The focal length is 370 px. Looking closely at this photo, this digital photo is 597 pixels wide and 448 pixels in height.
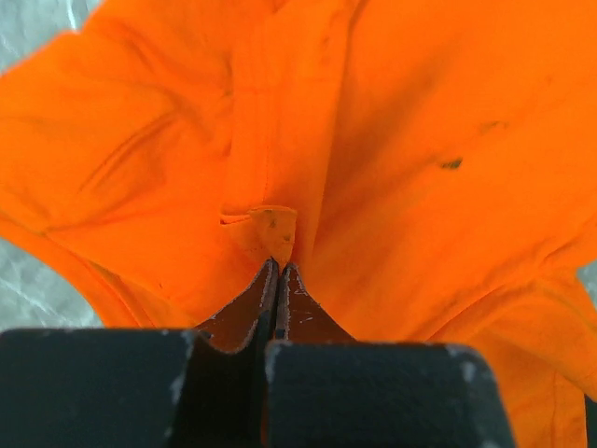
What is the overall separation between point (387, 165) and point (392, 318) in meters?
0.10

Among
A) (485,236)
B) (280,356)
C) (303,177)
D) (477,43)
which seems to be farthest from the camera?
(485,236)

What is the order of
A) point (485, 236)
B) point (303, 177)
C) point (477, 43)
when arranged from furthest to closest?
1. point (485, 236)
2. point (477, 43)
3. point (303, 177)

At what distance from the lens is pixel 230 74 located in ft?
0.65

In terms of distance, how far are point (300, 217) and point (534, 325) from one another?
6.77 inches

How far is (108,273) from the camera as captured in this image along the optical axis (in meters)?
0.21

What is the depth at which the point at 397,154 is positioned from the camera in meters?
0.22

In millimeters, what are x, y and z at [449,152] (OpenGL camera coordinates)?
(91, 44, -218)

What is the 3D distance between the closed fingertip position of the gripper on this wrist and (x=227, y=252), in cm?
7.5

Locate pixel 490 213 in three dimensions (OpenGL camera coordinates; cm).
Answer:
(12.1, 0.8, -22.7)

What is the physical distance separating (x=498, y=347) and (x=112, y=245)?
9.90 inches

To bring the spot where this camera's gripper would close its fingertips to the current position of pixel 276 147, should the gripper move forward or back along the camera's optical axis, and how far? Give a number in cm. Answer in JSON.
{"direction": "forward", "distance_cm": 4.2}

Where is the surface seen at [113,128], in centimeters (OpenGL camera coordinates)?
(-9.9, 5.3, -19.6)

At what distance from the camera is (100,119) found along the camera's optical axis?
19.5 centimetres

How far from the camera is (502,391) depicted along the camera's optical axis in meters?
0.25

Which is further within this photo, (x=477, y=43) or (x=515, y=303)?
(x=515, y=303)

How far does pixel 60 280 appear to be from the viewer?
219mm

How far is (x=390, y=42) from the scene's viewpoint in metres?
0.20

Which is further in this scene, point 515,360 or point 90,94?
point 515,360

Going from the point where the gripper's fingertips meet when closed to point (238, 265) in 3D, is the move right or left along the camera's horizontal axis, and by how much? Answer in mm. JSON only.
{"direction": "left", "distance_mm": 29}

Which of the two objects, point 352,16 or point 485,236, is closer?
point 352,16

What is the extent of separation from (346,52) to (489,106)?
0.313 feet

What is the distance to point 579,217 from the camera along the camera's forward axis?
233 millimetres

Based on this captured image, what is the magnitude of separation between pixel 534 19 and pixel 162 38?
20.9 cm

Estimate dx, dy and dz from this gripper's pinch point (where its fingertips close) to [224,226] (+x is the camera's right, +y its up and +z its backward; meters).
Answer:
(-0.034, 0.018, -0.050)

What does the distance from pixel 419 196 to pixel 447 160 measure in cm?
2.7

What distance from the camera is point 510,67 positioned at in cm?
21.3
